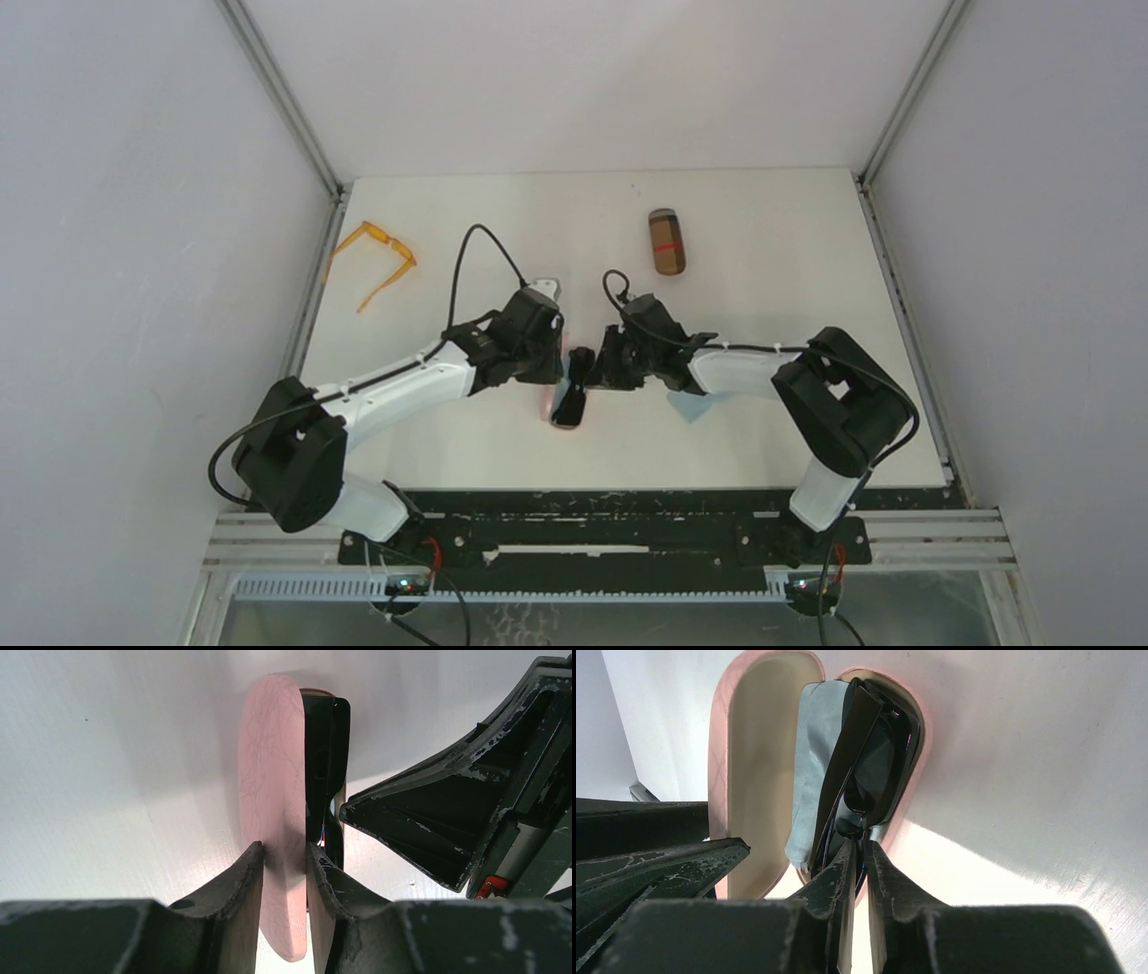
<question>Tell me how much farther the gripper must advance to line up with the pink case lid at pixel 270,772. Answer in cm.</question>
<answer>2</answer>
